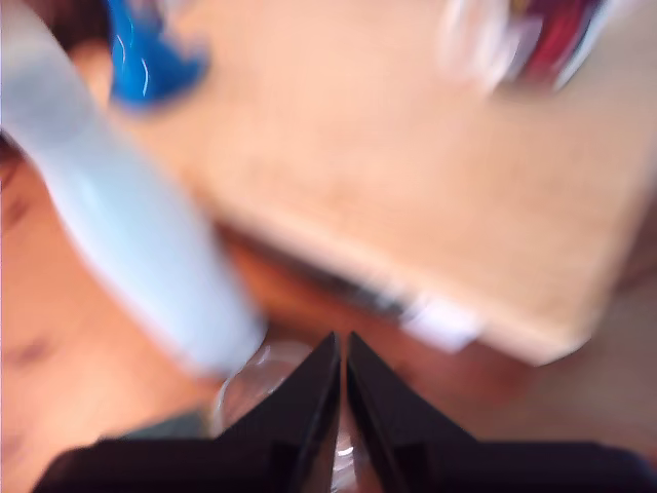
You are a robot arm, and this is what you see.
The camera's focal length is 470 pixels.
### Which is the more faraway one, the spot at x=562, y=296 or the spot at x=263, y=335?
spot at x=263, y=335

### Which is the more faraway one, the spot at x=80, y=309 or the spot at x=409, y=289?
spot at x=80, y=309

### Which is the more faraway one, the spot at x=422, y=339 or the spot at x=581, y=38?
spot at x=422, y=339

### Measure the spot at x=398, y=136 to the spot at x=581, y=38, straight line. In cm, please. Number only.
12.6

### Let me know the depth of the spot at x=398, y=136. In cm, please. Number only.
31.3

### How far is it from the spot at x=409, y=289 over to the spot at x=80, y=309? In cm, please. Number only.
36.2

